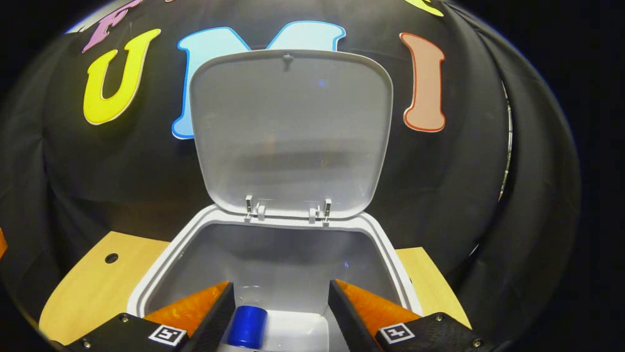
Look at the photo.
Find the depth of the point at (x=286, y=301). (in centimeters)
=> ~29.4 cm
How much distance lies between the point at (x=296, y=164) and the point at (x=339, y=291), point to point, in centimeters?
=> ~13.4 cm
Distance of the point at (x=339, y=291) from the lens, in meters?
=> ~0.120 m
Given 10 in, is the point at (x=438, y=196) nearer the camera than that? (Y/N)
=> N
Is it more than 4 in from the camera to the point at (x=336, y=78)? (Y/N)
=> Y
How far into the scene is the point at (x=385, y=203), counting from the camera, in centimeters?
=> ~47.3 cm
